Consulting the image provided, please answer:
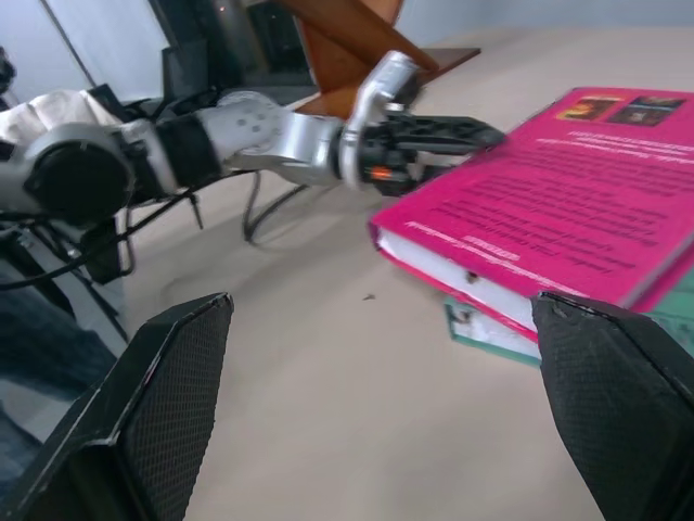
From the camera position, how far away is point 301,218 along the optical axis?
0.42 meters

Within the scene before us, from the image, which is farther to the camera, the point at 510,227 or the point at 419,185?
the point at 419,185

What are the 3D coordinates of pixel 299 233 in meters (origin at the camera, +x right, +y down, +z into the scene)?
(-0.039, -0.025, 0.399)

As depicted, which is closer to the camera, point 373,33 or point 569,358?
point 569,358

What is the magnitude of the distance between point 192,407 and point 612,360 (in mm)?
72

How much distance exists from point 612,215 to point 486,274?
0.244 feet

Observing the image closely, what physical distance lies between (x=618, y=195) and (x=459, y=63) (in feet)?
1.72

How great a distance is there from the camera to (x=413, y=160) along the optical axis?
1.102 feet

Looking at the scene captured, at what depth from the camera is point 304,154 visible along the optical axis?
362mm

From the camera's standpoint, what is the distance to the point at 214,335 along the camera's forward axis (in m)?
0.09

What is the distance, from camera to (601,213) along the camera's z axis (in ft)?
0.71

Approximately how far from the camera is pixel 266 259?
380 mm

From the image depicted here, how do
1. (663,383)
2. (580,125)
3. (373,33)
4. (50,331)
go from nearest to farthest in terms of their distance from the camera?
(663,383)
(580,125)
(373,33)
(50,331)

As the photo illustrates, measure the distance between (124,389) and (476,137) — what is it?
28.8cm

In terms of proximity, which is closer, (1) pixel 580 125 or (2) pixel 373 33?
(1) pixel 580 125

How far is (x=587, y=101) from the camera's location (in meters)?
0.32

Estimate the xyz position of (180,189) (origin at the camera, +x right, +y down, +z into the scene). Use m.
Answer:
(-0.136, -0.060, 0.359)

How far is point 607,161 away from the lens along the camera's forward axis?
0.26 m

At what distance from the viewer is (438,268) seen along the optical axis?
0.23m

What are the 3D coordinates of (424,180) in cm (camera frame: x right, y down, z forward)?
(6.8, -6.6, 35.3)

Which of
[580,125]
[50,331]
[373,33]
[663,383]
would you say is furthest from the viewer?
[50,331]

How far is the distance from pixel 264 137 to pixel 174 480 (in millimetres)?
328

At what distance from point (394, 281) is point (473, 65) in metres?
0.49
